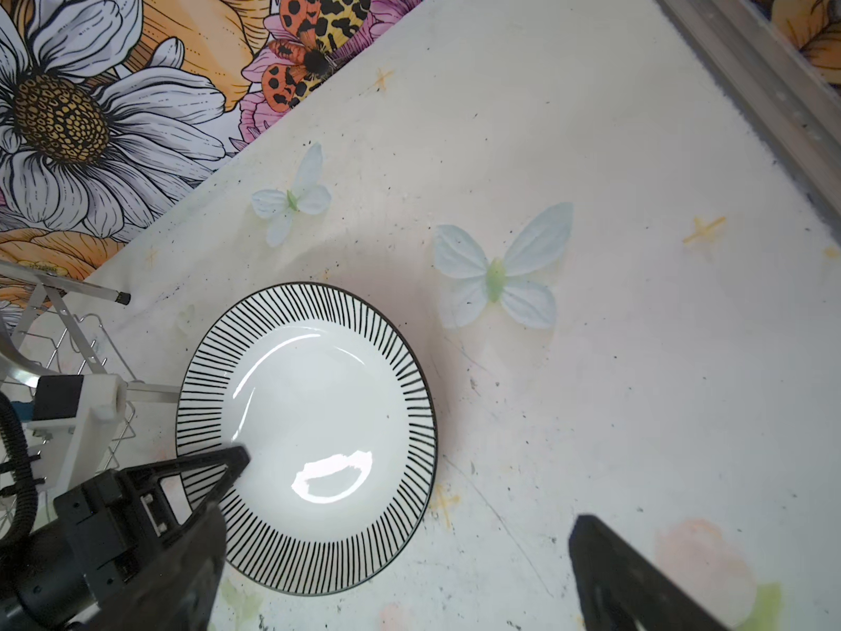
Input: Forward gap along the approach axis between gripper tips and the striped plate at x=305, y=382? Measure in cm. Digits only.
Output: 18.9
Input: Is the striped plate on the left or right of the gripper as seen in the photo?
Output: left
